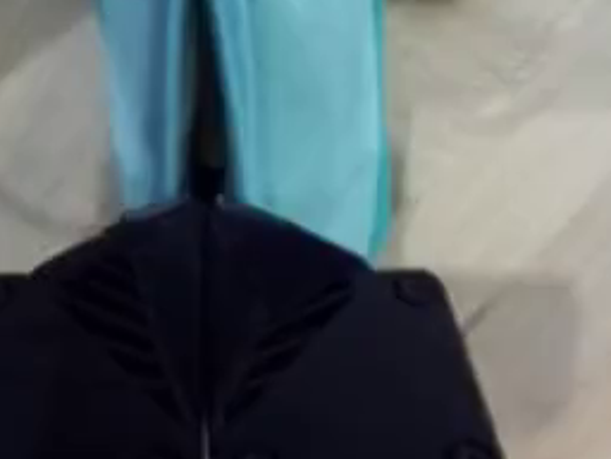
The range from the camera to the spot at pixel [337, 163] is 8.6 inches.
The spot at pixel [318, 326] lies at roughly 6.3 inches from the camera.
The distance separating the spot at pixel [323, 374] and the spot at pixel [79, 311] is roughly 1.8 inches.
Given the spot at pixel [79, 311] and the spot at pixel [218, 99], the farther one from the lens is the spot at pixel [218, 99].
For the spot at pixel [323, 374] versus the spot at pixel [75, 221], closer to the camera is the spot at pixel [323, 374].
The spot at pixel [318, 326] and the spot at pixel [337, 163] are 2.6 inches apart.
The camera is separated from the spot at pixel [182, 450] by 5.2 inches.
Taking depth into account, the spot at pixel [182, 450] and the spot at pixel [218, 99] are 3.6 inches apart.
